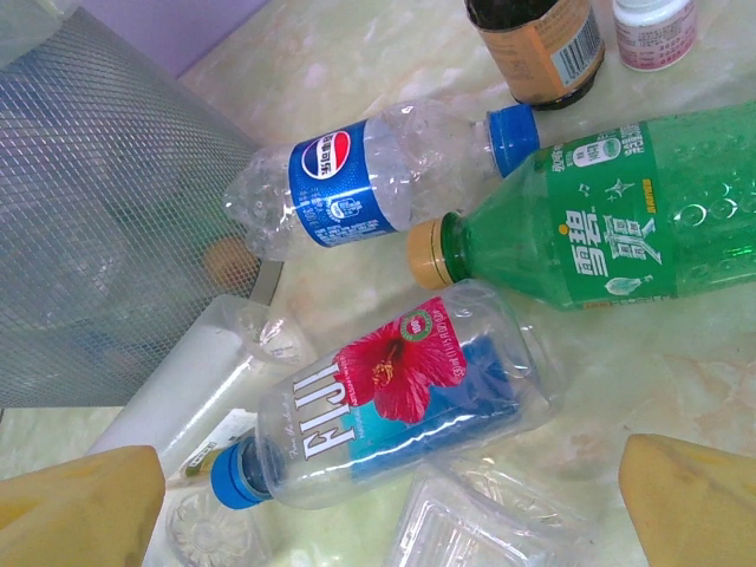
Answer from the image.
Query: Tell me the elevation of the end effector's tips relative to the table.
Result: 0.115 m
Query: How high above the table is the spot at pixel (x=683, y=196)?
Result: 0.059 m
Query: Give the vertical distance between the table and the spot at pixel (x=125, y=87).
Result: 0.118 m
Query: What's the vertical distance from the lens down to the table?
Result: 0.201 m
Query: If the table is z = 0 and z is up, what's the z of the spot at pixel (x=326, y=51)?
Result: 0.000 m
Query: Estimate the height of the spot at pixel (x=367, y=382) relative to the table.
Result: 0.051 m
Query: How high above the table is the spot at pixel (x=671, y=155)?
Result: 0.059 m
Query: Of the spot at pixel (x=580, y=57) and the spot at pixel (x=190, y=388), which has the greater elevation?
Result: the spot at pixel (x=190, y=388)
